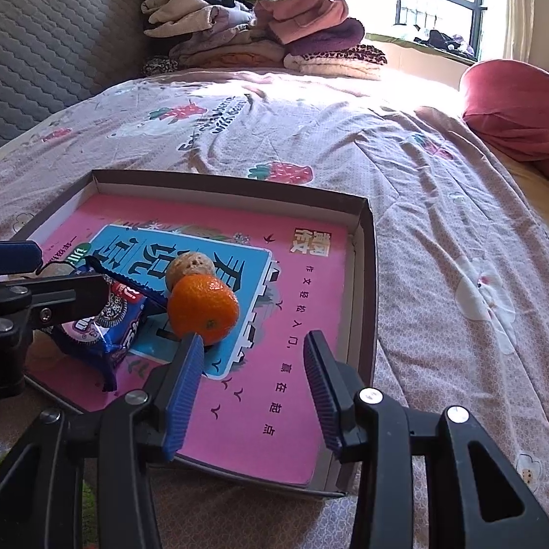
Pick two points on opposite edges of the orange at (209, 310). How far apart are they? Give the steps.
Physical size ≈ 4.1 cm
Opposite edges: (169, 297), (237, 320)
Size in pixels = sqrt((237 - 169)^2 + (320 - 297)^2) = 72 px
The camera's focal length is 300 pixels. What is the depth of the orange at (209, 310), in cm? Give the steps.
Depth = focal length * physical size / size in pixels = 300 * 4.1 / 72 = 17.1 cm
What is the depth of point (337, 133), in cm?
41.7
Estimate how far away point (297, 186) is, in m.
0.26
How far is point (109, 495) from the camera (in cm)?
4.2
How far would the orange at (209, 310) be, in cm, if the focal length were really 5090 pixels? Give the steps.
Depth = focal length * physical size / size in pixels = 5090 * 4.1 / 72 = 289.8 cm
